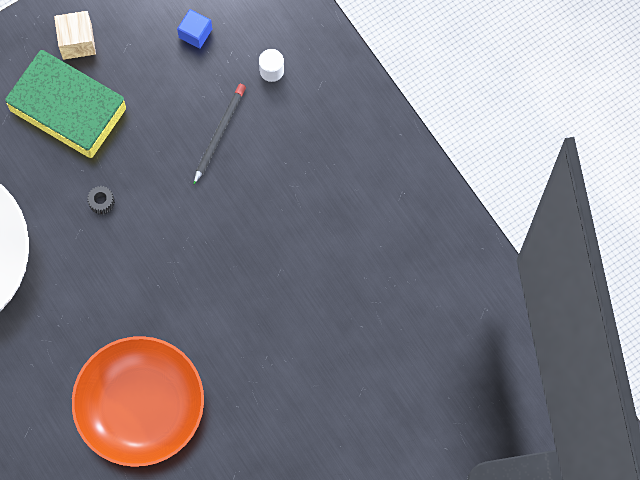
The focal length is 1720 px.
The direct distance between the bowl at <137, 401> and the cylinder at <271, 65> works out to 0.40 metres.
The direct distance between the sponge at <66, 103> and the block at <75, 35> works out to 0.08 metres.
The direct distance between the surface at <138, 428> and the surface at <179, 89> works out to 0.39 metres.
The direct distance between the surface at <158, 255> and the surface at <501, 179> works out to 1.00 metres.
